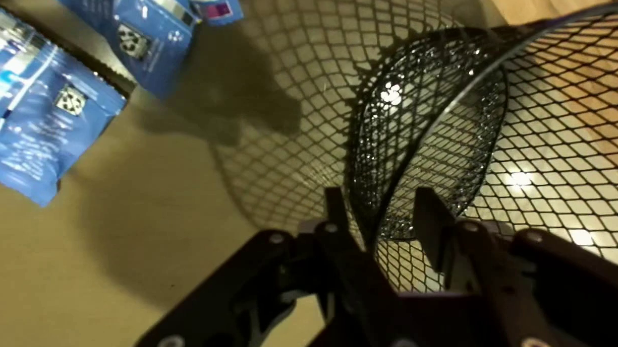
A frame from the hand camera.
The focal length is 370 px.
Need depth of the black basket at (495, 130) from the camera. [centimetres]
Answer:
26.0
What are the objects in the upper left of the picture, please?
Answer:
They are shiny blue packets with printed square codes on them.
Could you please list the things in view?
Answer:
Blue packets, a black mesh basket, black gripper jaws, a tan surface
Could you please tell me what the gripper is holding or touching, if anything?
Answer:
The gripper's jaws are on either side of the black mesh basket's rim, though it isn't clear whether they are gripping it.
